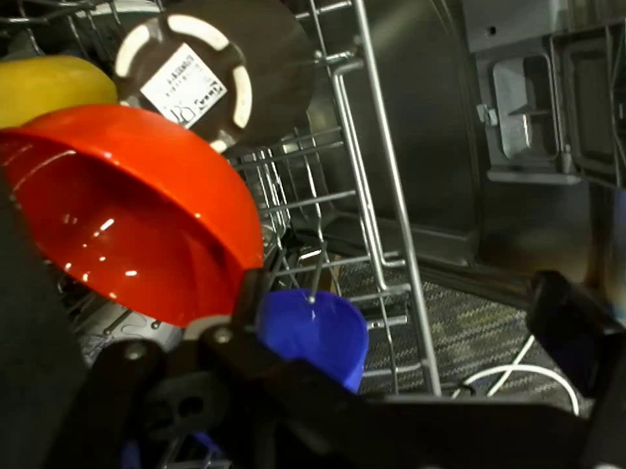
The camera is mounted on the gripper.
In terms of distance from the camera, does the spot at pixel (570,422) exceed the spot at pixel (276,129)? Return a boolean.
False

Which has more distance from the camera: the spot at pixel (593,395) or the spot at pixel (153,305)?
The spot at pixel (153,305).

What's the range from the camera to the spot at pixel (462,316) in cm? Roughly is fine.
102 centimeters.

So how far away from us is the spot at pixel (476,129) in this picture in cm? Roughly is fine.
42 centimeters.

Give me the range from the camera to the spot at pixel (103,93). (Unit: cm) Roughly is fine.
29 centimeters.

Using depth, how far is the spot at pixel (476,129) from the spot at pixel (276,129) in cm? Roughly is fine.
24 centimeters.

